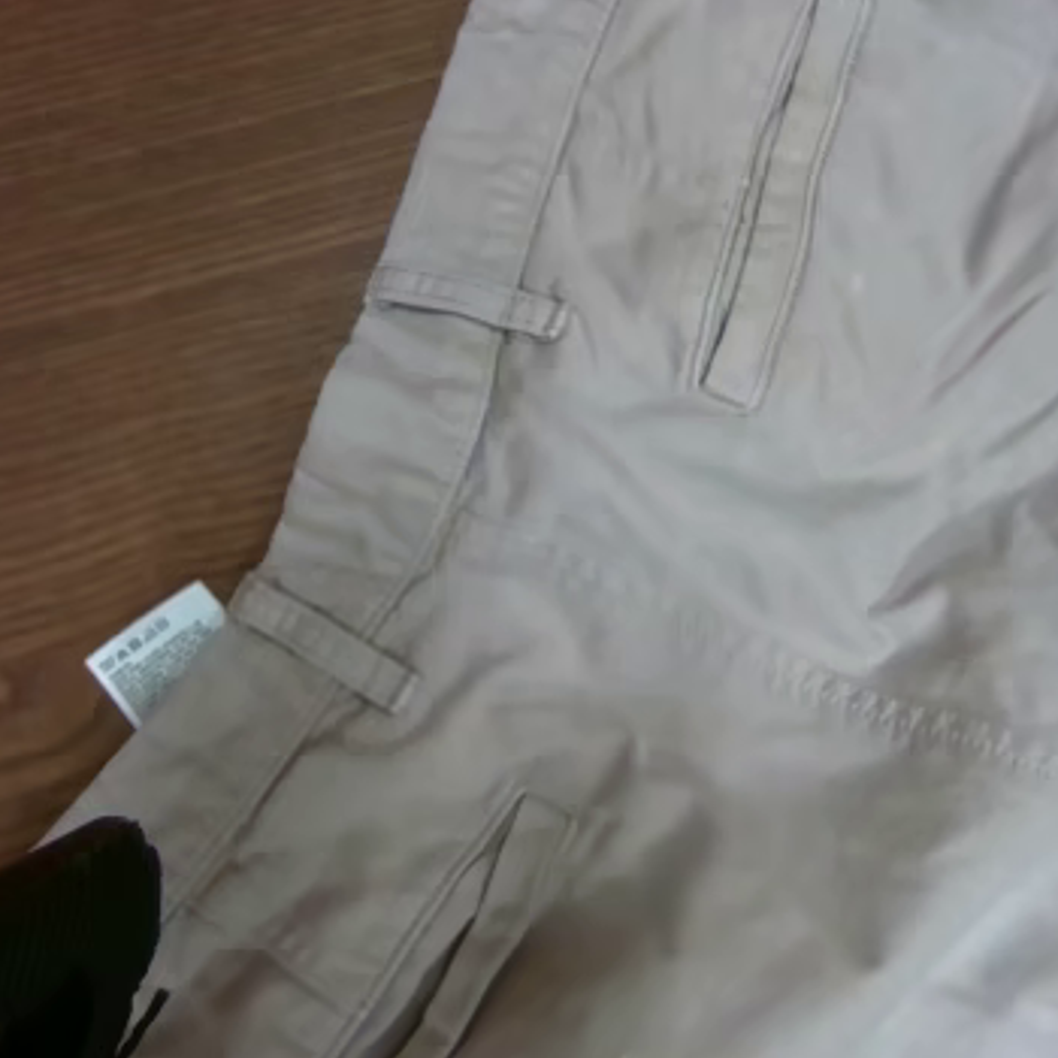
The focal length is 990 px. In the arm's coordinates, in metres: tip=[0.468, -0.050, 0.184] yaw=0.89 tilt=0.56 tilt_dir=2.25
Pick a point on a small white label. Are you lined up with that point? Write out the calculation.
Small white label: pixel (137, 663)
Spot straight below the gripper: (538, 705)
Error right in the image: about -0.111 m
Error up in the image: about 0.012 m
Image right, in the arm's axes = (cos(yaw), sin(yaw)) = (cos(0.89), sin(0.89)) = (0.629, 0.777)
Image up, in the arm's axes = (-sin(yaw), cos(yaw)) = (-0.777, 0.629)
Move = error right * image right + error up * image up = -0.111 * (0.629, 0.777) + 0.012 * (-0.777, 0.629) = (-0.079, -0.079) m
New position = tip + move = (0.468, -0.050) + (-0.079, -0.079) = (0.389, -0.129) m
Length of the move = sqrt((-0.079)^2 + (-0.079)^2) = 0.112 m
Lined up (within 0.02 m)? 0.112 >= 0.02, so no
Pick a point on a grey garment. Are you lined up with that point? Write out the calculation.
Grey garment: pixel (938, 512)
Spot straight below the gripper: (538, 705)
Error right in the image: about 0.122 m
Error up in the image: about 0.059 m
Image right, in the arm's axes = (cos(yaw), sin(yaw)) = (cos(0.89), sin(0.89)) = (0.629, 0.777)
Image up, in the arm's axes = (-sin(yaw), cos(yaw)) = (-0.777, 0.629)
Move = error right * image right + error up * image up = 0.122 * (0.629, 0.777) + 0.059 * (-0.777, 0.629) = (0.031, 0.132) m
New position = tip + move = (0.468, -0.050) + (0.031, 0.132) = (0.499, 0.082) m
Length of the move = sqrt(0.031^2 + 0.132^2) = 0.136 m
Lined up (within 0.02 m)? 0.136 >= 0.02, so no
